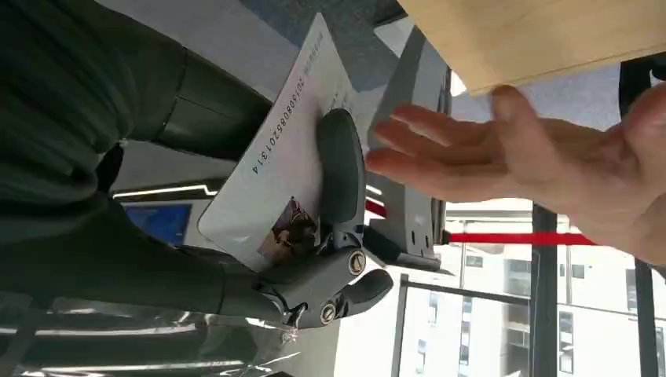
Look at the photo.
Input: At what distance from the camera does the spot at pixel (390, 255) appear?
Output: 1131 mm
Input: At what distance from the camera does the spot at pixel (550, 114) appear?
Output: 2007 mm
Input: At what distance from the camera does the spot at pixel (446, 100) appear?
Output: 1683 mm
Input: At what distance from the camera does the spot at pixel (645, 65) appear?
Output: 702 mm
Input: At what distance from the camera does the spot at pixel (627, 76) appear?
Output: 723 mm
